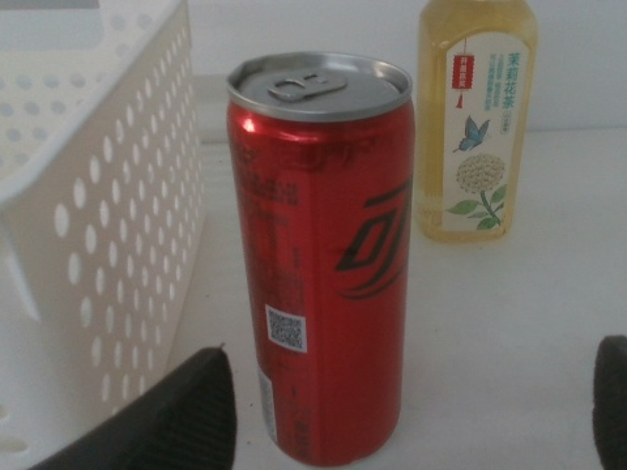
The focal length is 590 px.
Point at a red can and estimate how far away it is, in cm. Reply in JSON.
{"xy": [320, 123], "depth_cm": 15.3}
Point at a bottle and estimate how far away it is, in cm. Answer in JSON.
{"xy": [477, 33], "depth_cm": 28.6}
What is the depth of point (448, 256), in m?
0.370
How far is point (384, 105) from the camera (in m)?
0.159
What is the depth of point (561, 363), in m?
0.290
